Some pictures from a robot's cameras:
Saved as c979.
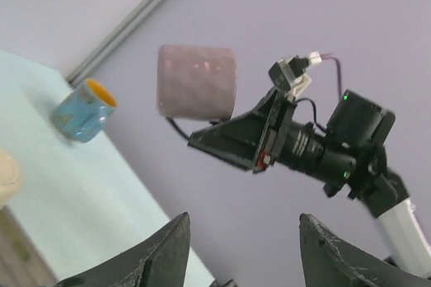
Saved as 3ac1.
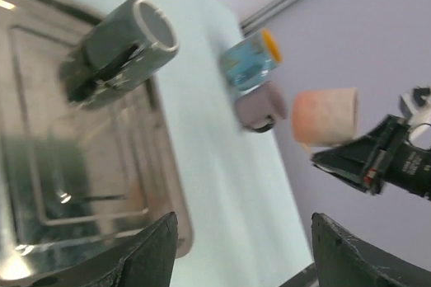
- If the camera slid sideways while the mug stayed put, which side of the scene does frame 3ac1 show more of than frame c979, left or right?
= left
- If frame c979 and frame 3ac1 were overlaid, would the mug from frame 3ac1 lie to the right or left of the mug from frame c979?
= right
